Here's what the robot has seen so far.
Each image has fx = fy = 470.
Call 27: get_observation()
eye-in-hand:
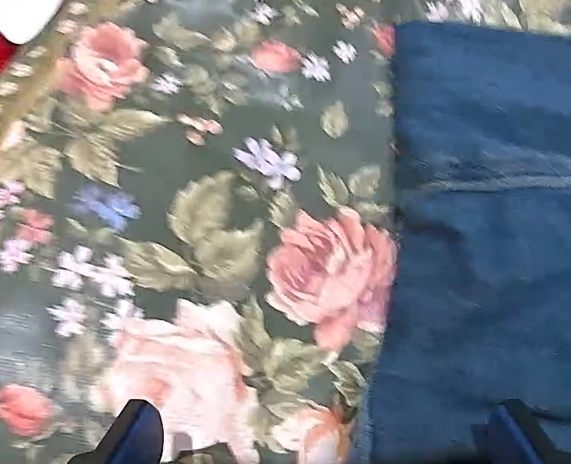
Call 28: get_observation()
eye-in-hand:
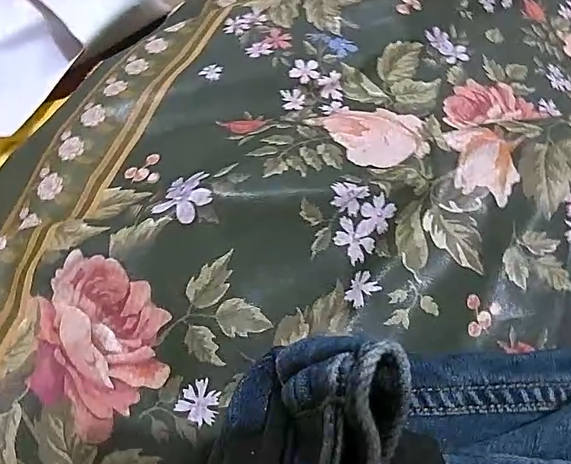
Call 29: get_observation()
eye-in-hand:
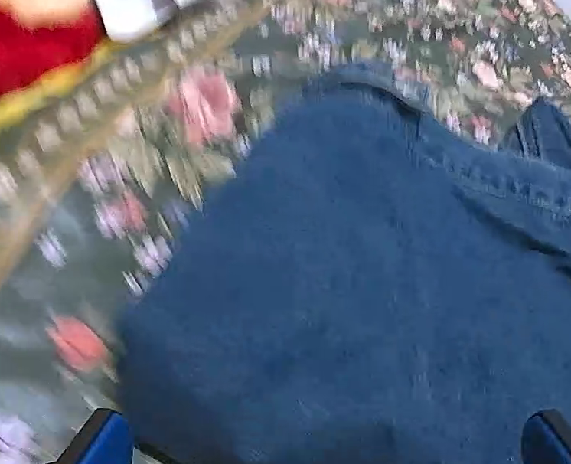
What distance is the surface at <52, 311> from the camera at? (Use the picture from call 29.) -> It's roughly 16.3 centimetres from the lens.
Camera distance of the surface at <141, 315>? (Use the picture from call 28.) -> Maybe 13.8 centimetres.
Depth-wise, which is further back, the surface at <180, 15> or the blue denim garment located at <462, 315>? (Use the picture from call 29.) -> the surface at <180, 15>
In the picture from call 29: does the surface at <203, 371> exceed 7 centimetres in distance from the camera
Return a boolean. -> True
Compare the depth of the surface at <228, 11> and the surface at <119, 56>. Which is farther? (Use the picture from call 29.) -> It would be the surface at <228, 11>.
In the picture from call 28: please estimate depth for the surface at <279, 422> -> Around 9.3 centimetres.
